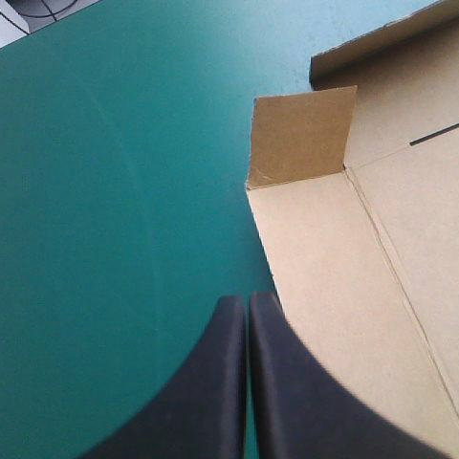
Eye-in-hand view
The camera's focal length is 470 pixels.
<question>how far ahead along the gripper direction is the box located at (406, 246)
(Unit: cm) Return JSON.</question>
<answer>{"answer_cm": 25.5}</answer>
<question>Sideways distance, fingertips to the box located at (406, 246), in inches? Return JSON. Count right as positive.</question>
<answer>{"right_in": 5.5}</answer>
